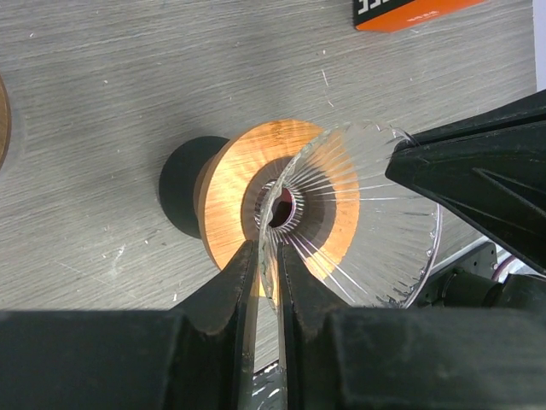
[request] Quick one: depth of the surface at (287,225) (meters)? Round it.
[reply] About 0.21 m.
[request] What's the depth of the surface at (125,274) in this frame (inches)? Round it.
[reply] Roughly 12 in.
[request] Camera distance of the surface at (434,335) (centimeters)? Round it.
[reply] Close to 3 cm.
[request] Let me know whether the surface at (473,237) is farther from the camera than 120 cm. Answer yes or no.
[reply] No.
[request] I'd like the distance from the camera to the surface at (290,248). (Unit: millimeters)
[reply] The camera is 133 mm from the surface at (290,248).
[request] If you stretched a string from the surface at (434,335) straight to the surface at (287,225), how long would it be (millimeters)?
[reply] The distance is about 182 mm.
